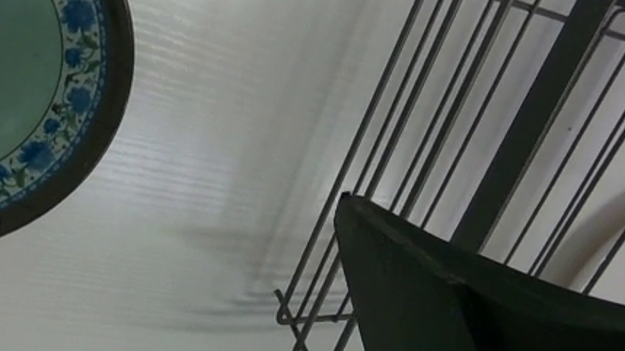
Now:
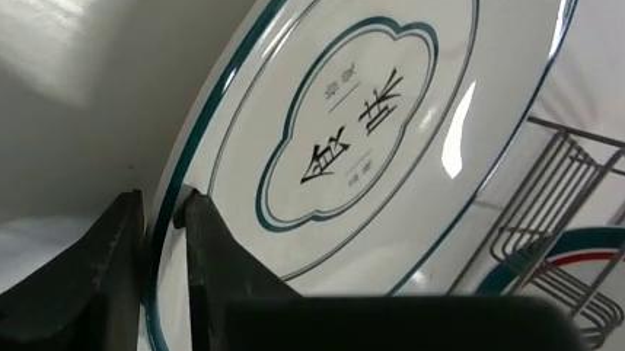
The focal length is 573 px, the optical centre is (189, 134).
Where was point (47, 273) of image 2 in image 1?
on the gripper
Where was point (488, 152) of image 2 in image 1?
out of view
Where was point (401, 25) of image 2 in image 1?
out of view
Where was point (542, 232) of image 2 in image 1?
out of view
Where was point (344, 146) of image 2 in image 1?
out of view
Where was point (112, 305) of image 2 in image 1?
on the gripper
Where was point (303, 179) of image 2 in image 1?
out of view
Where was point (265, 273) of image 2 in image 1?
on the gripper
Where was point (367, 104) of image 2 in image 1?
out of view
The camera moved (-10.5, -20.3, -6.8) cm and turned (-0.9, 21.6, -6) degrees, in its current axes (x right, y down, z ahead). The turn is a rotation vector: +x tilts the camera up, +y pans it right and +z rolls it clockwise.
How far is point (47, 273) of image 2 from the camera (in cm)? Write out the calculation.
Same point in image 1: it moves with the camera, so can't triangulate
Estimated depth ≈ 9.1 cm
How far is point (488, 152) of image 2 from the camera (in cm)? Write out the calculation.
Same point in image 1: out of view, so can't triangulate
Estimated depth ≈ 28.2 cm
